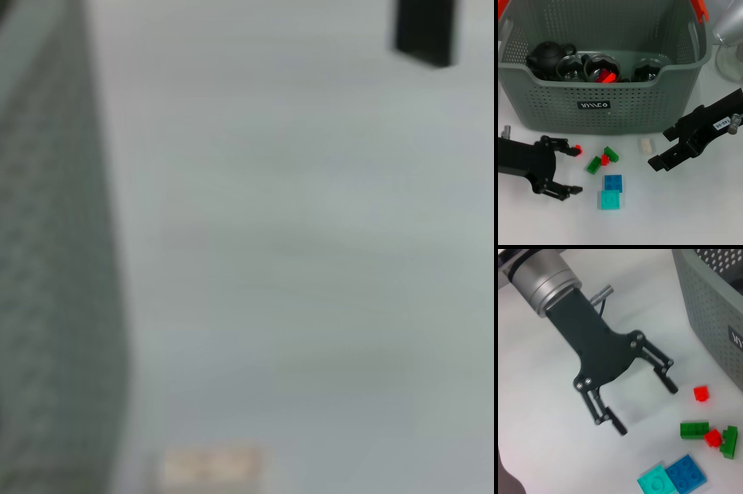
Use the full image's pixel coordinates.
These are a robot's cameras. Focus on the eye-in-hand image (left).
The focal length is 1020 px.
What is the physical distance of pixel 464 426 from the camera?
0.323 metres

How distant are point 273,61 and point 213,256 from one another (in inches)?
7.11

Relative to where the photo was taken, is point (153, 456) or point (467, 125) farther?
point (467, 125)

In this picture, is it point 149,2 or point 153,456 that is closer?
point 153,456

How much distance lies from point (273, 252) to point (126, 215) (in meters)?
0.072

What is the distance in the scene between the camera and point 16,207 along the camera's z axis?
21.7cm

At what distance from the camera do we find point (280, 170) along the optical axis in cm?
46.2

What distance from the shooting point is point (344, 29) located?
58.2 centimetres

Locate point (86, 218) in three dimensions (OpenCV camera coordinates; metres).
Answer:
(-0.043, -0.008, 0.275)

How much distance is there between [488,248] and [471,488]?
0.413 feet

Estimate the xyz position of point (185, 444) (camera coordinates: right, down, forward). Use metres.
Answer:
(-0.020, 0.064, 0.326)

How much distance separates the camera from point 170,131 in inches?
19.66

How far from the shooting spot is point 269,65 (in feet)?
1.806

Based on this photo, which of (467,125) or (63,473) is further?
(467,125)

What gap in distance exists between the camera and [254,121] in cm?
50.3

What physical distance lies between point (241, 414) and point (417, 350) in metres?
0.067

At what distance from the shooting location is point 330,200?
440 mm
